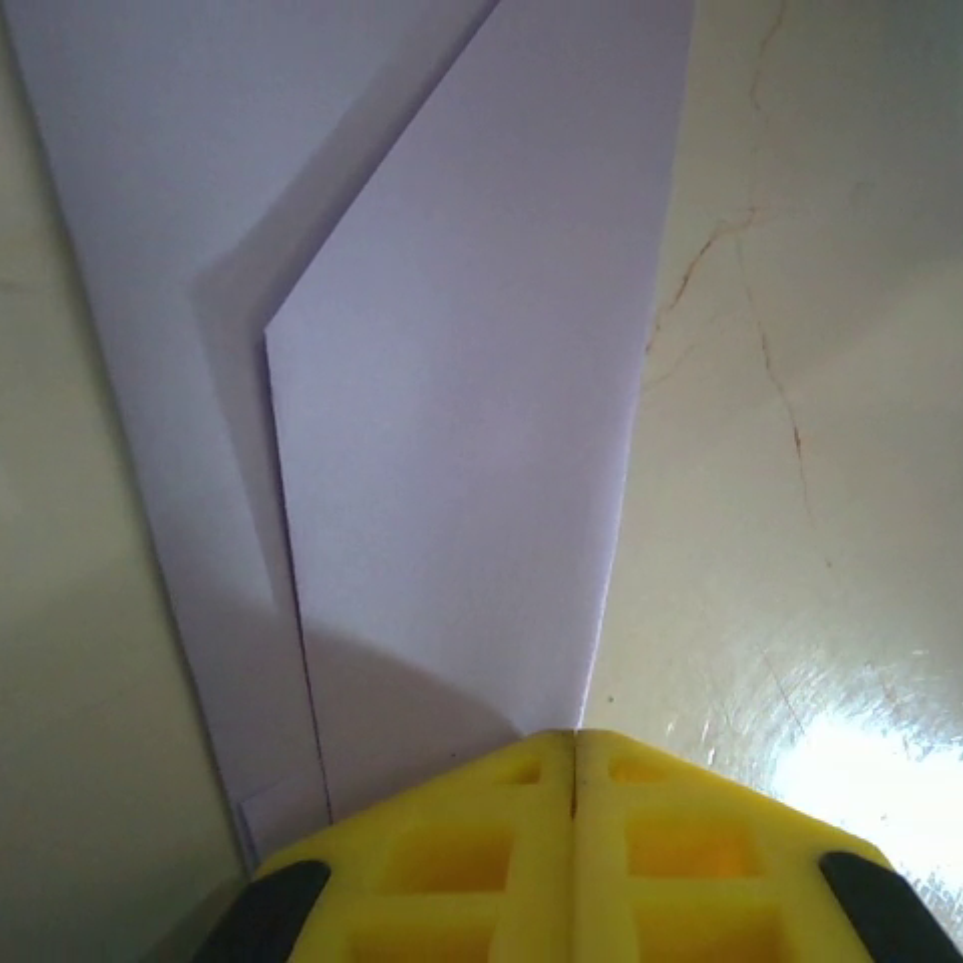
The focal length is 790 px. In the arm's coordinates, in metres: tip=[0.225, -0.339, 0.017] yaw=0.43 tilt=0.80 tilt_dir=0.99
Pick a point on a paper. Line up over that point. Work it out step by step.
Paper: pixel (460, 402)
Spot straight below the gripper: (558, 766)
Gap right in the image ≈ -0.014 m
Gap up in the image ≈ 0.044 m
Image right, in the arm's axes = (cos(yaw), sin(yaw)) = (cos(0.43), sin(0.43)) = (0.909, 0.417)
Image up, in the arm's axes = (-sin(yaw), cos(yaw)) = (-0.417, 0.909)
Move = gap right × image right + gap up × image up = -0.014 × (0.909, 0.417) + 0.044 × (-0.417, 0.909) = (-0.031, 0.034) m
Target = tip + move = (0.225, -0.339) + (-0.031, 0.034) = (0.194, -0.305) m
Distance to move = √((-0.031)² + 0.034²) = 0.046 m
Lined up before the move (within 0.02 m)? 0.046 ≥ 0.02, so no
